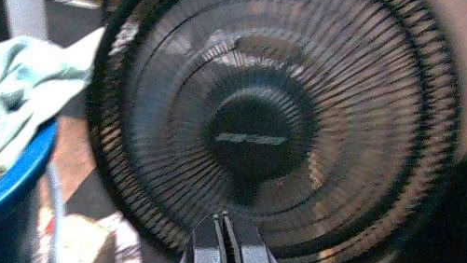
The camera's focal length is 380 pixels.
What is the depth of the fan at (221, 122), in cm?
35.2
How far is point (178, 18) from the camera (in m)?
0.351
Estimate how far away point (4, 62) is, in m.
0.284
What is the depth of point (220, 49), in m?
0.352
